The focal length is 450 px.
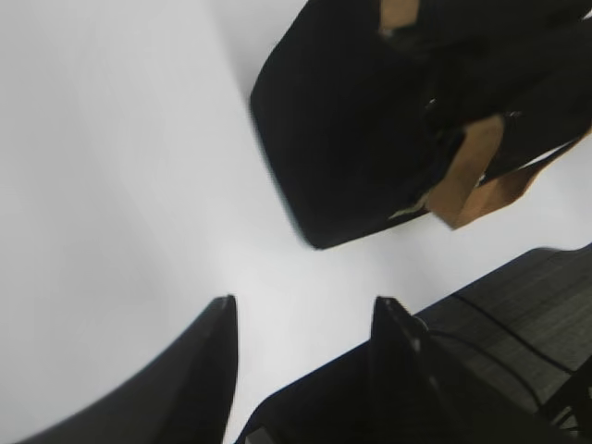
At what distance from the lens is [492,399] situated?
2.91 inches

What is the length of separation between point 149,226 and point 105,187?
38 millimetres

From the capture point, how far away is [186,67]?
33.4cm

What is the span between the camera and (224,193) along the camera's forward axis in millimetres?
335

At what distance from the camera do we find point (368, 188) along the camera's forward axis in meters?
0.285

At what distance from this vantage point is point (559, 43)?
0.271m

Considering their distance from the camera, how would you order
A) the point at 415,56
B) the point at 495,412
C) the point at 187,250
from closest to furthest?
the point at 495,412 < the point at 415,56 < the point at 187,250

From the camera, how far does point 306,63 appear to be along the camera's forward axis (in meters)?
0.290

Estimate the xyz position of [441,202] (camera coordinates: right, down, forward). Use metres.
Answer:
(0.096, -0.005, 0.307)

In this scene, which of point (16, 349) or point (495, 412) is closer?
point (495, 412)

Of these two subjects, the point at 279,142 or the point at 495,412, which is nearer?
the point at 495,412

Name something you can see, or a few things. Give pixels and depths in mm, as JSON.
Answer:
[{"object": "black bag", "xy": [342, 138], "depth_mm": 287}]

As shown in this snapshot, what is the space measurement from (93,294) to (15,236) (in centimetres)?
5.8

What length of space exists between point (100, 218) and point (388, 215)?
0.191 metres

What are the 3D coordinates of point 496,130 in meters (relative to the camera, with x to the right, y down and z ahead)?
(0.108, -0.043, 0.249)

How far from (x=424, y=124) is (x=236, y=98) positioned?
0.158 metres

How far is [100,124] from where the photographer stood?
31.2 cm

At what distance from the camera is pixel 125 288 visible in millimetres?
297
